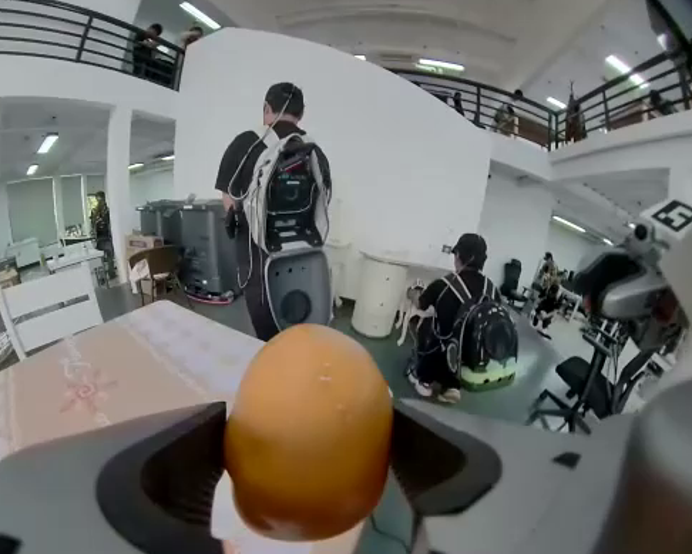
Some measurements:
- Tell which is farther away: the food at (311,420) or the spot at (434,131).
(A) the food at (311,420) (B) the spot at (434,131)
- B
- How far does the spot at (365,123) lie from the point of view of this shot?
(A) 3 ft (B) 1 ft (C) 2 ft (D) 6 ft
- D
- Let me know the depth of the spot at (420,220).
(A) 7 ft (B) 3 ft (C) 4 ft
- A
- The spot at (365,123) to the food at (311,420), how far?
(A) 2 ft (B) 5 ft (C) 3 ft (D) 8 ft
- D
